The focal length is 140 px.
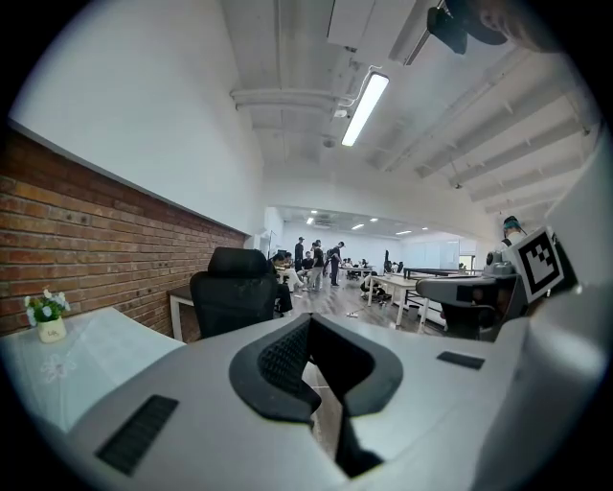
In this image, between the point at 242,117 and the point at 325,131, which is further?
the point at 325,131

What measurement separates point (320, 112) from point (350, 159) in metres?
1.87

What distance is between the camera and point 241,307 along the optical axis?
738 mm

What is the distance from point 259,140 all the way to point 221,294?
2571 millimetres

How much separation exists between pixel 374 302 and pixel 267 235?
321.3 centimetres

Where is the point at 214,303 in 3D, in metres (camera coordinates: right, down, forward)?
(-0.478, 0.310, 0.650)

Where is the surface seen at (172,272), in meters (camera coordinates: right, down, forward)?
(-1.081, 0.233, 0.920)

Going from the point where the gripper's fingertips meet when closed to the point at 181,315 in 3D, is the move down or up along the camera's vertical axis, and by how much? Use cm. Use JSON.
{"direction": "down", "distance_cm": 57.7}

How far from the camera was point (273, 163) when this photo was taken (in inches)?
110.60

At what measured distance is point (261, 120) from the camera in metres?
1.70

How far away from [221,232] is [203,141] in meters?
1.13

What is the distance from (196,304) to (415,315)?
3248mm

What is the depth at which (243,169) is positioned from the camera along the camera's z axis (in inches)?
71.72

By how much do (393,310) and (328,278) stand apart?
2.73 m

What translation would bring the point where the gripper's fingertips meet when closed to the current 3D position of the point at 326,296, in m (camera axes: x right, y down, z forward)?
(0.537, 1.352, 3.597)

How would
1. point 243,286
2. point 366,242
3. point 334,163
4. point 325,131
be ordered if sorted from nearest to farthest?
point 243,286 → point 325,131 → point 334,163 → point 366,242

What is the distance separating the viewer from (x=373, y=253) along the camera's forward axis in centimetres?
548.6

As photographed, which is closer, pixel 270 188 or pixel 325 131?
pixel 325 131

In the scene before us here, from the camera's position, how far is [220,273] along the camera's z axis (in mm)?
709

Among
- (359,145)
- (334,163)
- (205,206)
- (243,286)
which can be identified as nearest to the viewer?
(243,286)

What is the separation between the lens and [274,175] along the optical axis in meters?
2.80

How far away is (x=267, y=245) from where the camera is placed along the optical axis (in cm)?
361.6

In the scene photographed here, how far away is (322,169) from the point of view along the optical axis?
288.5cm

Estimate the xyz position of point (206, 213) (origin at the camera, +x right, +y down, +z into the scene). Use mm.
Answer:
(-913, -284, 1163)

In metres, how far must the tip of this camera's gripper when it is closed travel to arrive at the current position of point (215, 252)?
0.76

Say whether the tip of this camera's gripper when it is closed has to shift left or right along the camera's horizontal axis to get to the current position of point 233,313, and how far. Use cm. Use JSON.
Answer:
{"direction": "left", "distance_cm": 40.5}

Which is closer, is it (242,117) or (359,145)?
(242,117)
